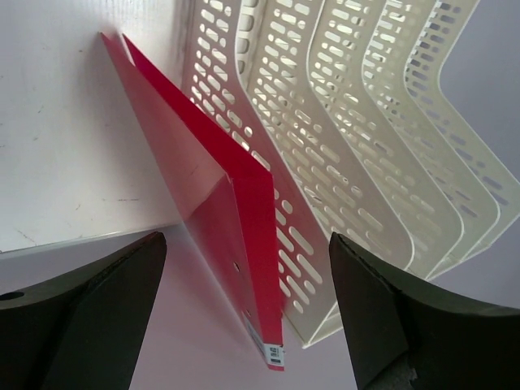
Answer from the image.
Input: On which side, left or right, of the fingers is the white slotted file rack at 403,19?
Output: Right
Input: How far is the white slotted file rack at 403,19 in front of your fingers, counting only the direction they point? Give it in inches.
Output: About 13.1 in
